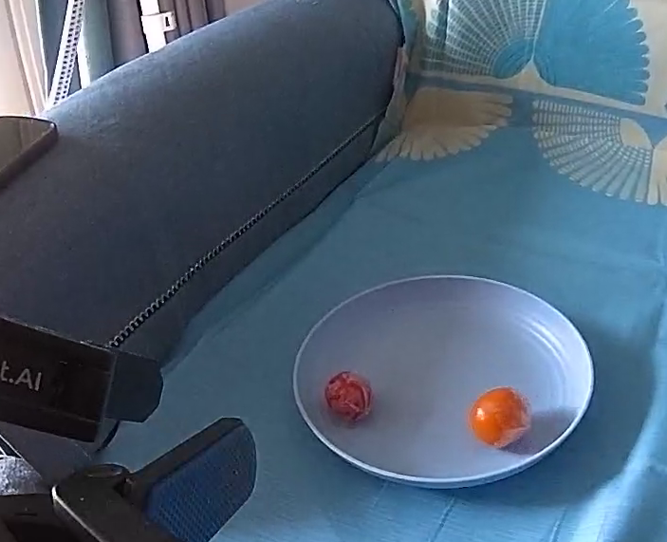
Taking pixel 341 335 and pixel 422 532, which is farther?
pixel 341 335

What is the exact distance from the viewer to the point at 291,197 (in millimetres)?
653

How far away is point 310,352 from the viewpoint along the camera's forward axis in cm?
48.2

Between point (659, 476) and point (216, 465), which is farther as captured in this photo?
point (659, 476)

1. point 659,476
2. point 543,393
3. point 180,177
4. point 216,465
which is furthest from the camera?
point 180,177

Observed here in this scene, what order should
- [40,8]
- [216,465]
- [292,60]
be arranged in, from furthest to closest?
[40,8] → [292,60] → [216,465]

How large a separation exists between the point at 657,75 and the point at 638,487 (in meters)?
0.50

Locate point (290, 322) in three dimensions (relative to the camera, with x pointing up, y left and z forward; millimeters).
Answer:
(-38, 32, 532)

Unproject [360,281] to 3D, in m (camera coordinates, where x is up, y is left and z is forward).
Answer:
(-0.008, -0.021, 0.569)

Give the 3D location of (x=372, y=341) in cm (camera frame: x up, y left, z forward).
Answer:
(-4.9, -2.7, 50.0)

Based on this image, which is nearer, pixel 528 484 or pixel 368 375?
pixel 528 484

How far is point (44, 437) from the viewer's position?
1.298 ft

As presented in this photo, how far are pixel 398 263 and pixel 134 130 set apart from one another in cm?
24.0

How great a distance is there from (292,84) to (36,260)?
319mm

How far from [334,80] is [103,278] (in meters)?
0.34

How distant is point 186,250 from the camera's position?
1.777ft

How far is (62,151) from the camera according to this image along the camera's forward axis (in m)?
0.49

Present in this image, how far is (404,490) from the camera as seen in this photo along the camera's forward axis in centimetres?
40.4

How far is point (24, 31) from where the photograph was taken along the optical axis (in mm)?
1124

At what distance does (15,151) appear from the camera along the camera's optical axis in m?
0.47

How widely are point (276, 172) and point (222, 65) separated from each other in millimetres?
110

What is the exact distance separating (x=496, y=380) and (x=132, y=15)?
853mm

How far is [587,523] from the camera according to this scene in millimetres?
359
